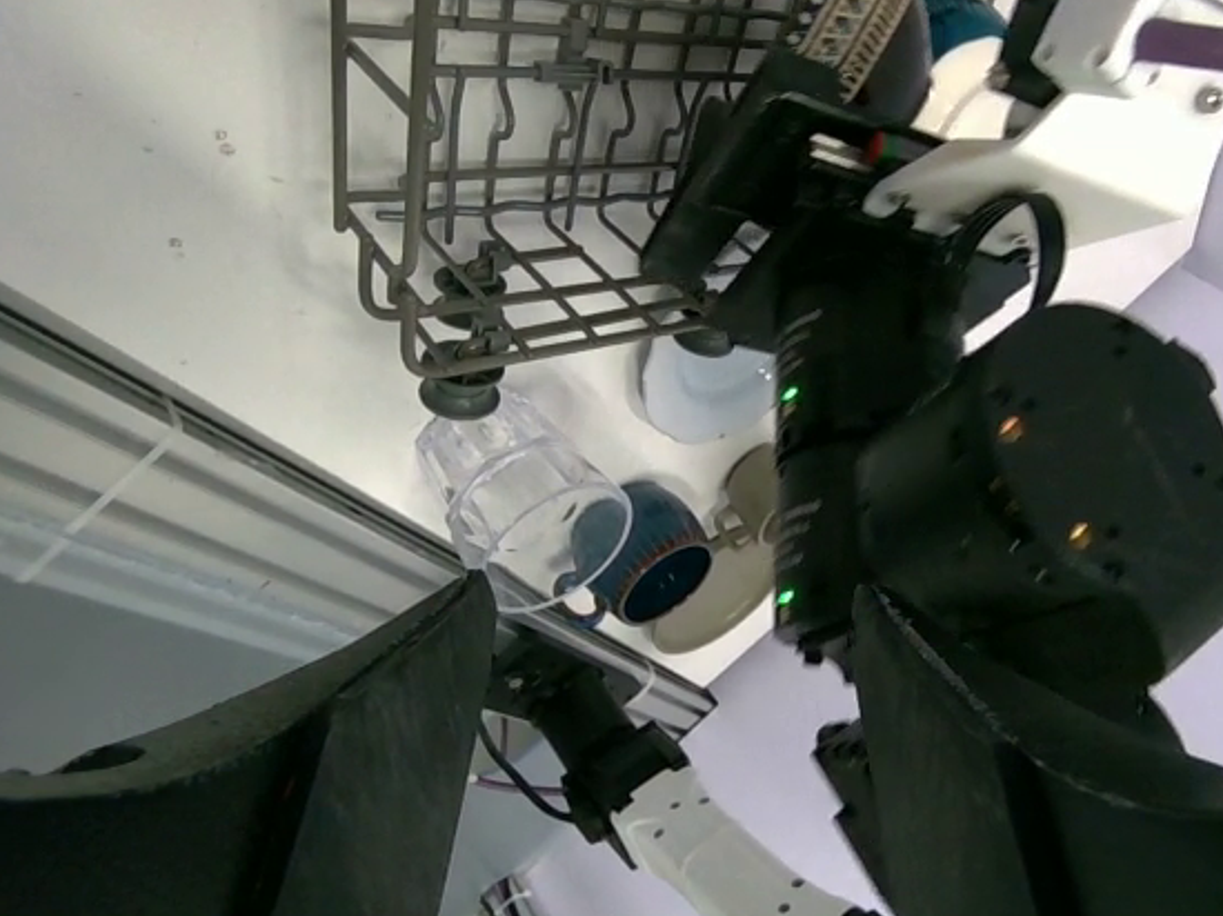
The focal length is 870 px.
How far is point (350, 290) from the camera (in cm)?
36.1
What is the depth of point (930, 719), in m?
0.097
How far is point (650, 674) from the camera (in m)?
0.797
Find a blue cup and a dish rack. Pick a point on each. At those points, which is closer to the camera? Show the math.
Blue cup: at (657, 570), depth: about 58.7 cm
Dish rack: at (519, 92), depth: about 34.5 cm
Comparison: 34.5 < 58.7
Answer: dish rack
